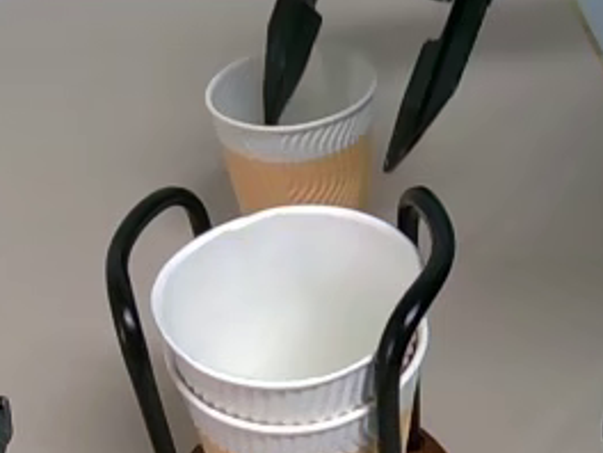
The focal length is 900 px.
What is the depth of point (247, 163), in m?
0.373
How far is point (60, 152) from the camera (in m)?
0.504
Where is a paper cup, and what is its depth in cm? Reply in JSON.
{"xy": [311, 159], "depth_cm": 36.6}
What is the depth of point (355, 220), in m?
0.252
